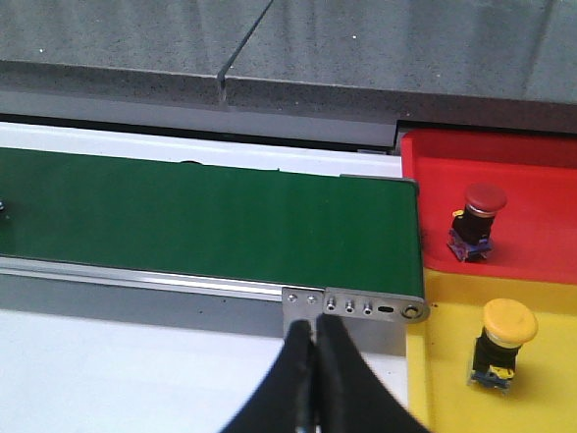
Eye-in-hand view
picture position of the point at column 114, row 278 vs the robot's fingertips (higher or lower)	higher
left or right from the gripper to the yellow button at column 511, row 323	right
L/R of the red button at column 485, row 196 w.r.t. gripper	right
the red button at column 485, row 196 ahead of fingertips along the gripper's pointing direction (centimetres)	32.9
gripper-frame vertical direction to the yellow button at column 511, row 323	down
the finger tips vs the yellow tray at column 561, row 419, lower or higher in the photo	higher
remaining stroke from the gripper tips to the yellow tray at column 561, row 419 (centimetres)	19.4
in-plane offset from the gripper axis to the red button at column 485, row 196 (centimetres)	15.4 right, 6.2 down
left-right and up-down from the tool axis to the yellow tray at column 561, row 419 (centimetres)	18.3 right, 19.4 down
